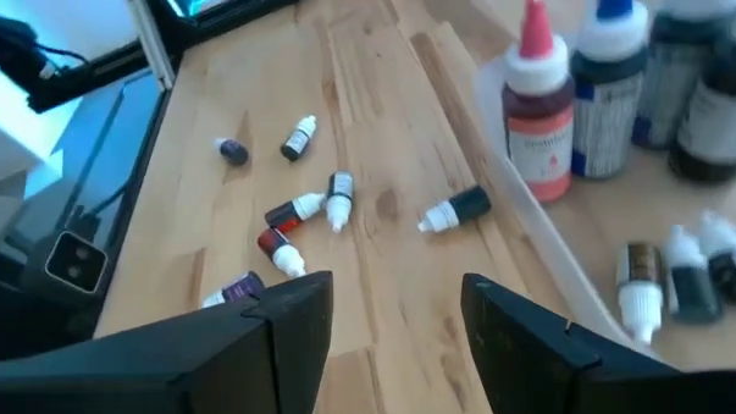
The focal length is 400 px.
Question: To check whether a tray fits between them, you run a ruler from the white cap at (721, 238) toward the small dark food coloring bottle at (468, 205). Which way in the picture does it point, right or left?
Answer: Left

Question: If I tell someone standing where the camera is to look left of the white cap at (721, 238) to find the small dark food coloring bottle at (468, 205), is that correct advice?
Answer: Yes

